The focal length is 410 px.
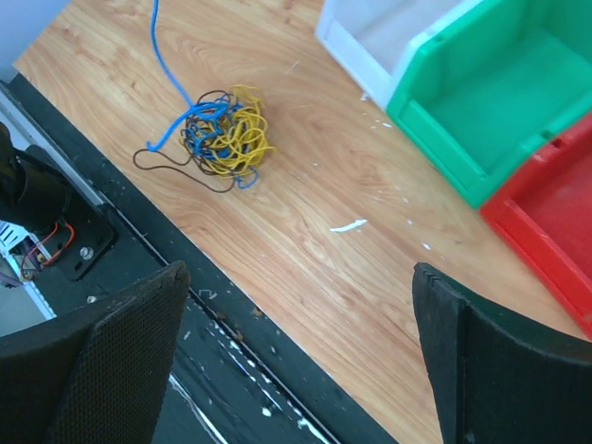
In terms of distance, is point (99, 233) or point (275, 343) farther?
point (99, 233)

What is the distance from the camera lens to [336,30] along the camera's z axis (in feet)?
1.275

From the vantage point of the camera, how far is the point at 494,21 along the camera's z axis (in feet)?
1.049

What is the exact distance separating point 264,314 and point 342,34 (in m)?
0.274

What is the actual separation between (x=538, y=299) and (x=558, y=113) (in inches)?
6.42

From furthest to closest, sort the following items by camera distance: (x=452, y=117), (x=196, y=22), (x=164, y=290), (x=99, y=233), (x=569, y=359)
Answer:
(x=196, y=22), (x=99, y=233), (x=452, y=117), (x=164, y=290), (x=569, y=359)

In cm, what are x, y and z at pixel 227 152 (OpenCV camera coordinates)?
(-6.4, -6.6, 39.1)

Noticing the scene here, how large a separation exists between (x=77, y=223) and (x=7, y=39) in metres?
0.369

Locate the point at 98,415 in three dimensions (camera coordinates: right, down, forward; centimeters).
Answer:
(-4.2, 4.2, 9.0)

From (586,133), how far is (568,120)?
0.014 metres

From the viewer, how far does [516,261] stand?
319 mm

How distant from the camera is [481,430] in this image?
87 millimetres

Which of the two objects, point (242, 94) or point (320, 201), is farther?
point (242, 94)

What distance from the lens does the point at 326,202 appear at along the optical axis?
0.387 m

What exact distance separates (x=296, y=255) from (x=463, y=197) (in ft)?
0.513

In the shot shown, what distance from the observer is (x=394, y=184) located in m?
0.371

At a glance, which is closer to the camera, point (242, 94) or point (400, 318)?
point (400, 318)

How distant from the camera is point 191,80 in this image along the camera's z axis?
0.487 m

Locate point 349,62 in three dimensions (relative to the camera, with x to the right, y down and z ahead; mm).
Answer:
(52, -151, 383)

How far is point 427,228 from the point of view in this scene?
0.350 metres

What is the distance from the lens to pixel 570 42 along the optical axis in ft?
1.132

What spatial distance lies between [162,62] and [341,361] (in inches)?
16.23

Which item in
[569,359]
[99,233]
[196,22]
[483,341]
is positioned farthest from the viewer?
[196,22]
